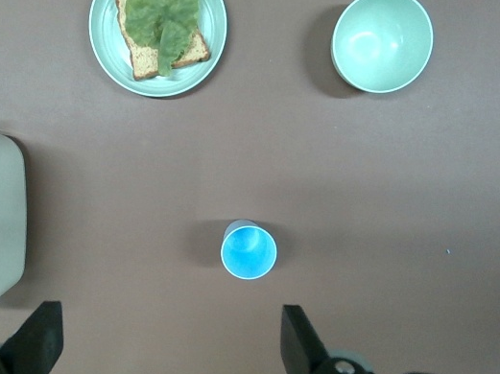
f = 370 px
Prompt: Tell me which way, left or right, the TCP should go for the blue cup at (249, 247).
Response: right

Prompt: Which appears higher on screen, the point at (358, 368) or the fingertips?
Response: the fingertips

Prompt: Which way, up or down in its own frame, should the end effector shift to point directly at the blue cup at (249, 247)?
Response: down

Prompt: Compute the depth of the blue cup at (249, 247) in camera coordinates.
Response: 0.587 m

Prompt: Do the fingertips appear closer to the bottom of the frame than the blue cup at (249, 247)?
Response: yes

